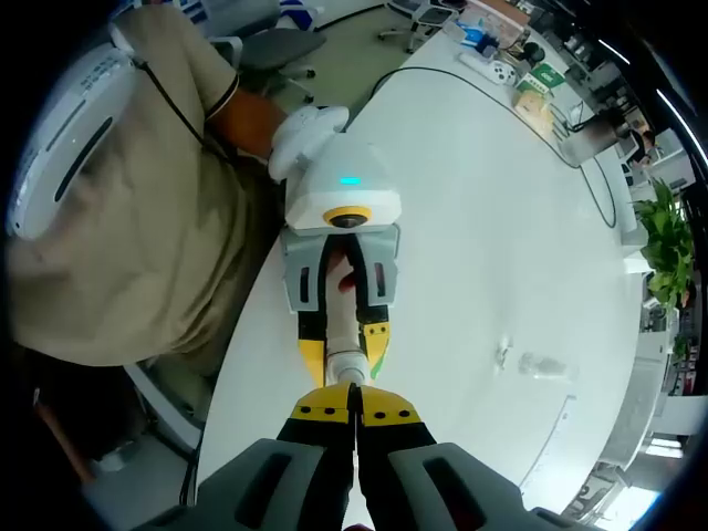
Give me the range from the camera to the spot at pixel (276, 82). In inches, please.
Around 38.6in

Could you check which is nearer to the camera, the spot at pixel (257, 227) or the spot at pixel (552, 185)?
The spot at pixel (257, 227)

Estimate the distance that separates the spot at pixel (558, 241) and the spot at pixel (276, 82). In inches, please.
Around 60.3in

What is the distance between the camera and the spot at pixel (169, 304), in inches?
Around 7.5in

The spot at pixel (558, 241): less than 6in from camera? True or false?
False

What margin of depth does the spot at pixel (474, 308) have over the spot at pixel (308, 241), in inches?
Around 3.2in

